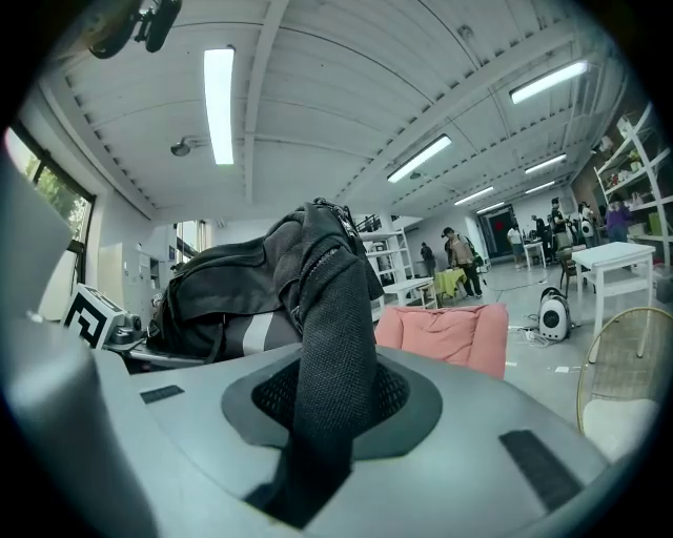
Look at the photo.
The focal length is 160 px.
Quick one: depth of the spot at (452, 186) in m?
3.56 meters.
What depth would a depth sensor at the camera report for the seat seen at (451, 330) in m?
0.57 meters.
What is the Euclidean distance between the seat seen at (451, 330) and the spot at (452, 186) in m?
4.76 meters.
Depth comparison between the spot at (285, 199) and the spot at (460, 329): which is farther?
The spot at (285, 199).
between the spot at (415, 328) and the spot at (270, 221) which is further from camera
The spot at (270, 221).
